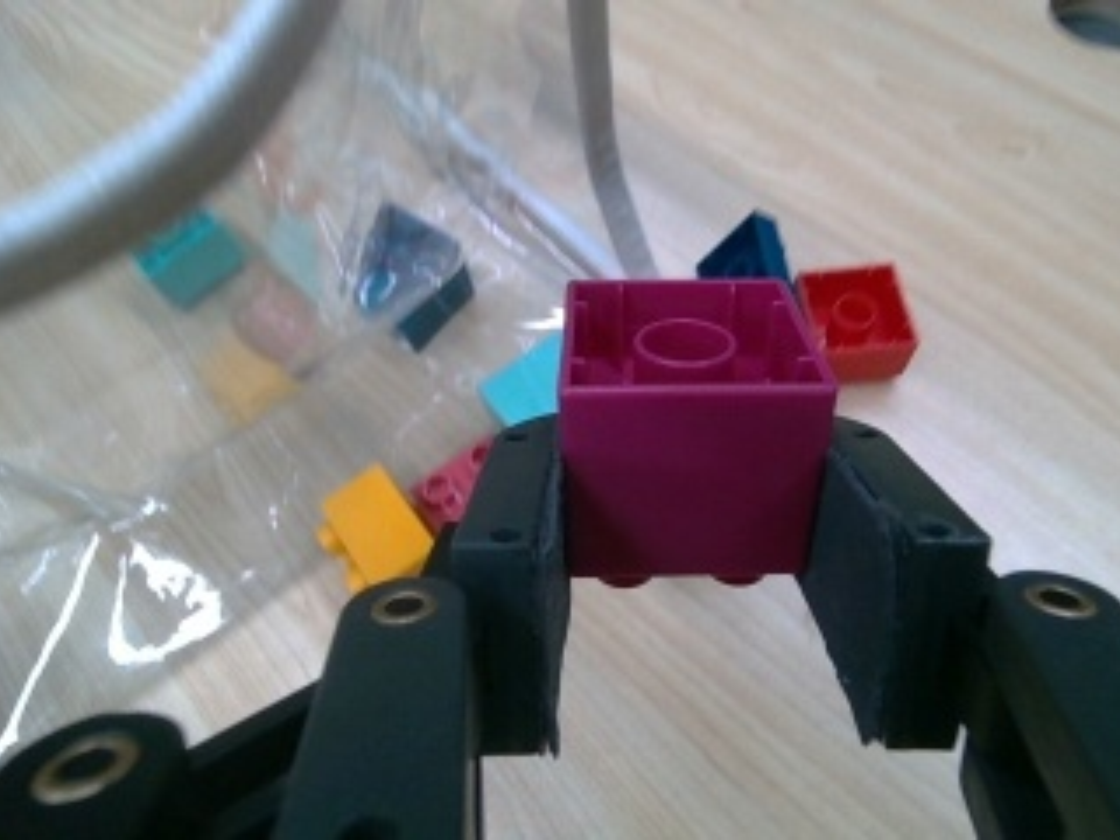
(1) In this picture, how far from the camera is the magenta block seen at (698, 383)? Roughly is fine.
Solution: 4 in.
